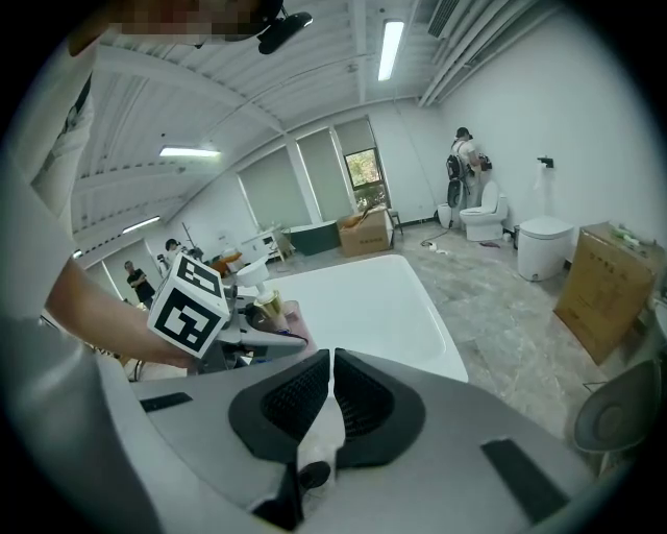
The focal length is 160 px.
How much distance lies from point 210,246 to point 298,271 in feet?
11.988

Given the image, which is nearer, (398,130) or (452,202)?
(452,202)

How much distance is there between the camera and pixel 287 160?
3.232 meters

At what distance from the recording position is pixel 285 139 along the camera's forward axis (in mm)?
2967

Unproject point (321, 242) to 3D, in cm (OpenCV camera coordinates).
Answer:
(-23.5, -53.2, 339.1)

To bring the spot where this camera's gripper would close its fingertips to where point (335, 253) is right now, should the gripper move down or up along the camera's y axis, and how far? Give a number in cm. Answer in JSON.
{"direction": "up", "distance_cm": 31.2}

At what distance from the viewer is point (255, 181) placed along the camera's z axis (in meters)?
3.532

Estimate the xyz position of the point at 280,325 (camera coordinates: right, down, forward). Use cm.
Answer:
(-6.9, 8.0, 20.0)

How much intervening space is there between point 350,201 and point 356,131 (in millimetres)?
1631

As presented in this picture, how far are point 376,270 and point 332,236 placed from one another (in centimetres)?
257.5

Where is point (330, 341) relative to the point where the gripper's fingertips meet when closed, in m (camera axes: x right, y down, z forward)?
(0.000, 0.305, 0.607)

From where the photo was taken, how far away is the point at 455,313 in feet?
3.376

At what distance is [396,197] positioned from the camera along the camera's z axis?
332.2 centimetres

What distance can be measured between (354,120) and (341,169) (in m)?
1.196

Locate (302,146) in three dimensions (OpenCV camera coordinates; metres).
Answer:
(-0.684, -2.793, 3.103)

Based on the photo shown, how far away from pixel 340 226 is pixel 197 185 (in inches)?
168.12

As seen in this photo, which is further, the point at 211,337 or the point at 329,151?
the point at 329,151

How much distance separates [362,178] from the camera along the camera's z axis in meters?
3.386

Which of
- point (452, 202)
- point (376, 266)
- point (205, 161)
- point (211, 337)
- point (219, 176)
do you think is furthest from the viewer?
point (219, 176)

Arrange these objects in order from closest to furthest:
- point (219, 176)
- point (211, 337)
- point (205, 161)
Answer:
point (211, 337) < point (205, 161) < point (219, 176)

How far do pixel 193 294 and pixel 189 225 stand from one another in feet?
20.351

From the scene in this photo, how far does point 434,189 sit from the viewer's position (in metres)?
3.015

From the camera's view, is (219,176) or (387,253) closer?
(387,253)

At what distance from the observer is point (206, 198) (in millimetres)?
3658

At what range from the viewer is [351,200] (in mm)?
3543

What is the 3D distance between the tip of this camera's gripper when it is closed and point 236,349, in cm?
11.9

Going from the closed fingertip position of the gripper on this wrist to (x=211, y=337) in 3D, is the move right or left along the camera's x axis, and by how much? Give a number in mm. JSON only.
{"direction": "left", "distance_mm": 104}
